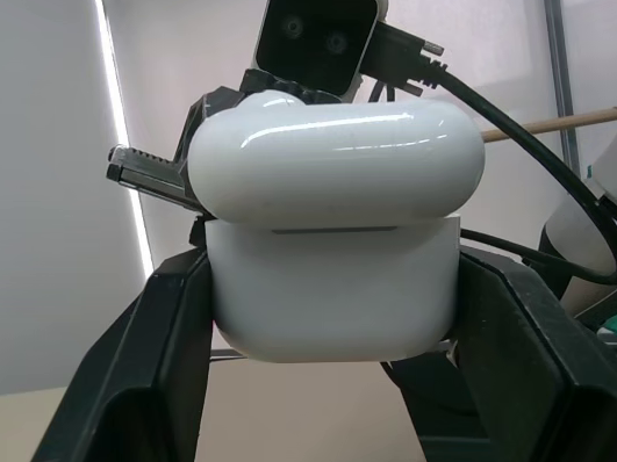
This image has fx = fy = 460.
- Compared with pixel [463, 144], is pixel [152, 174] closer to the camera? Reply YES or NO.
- NO
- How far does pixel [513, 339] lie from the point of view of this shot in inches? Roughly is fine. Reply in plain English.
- The depth is 3 inches.
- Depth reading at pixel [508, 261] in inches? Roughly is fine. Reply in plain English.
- 3 inches, roughly.
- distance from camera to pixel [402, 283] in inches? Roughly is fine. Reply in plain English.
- I'd say 3 inches.
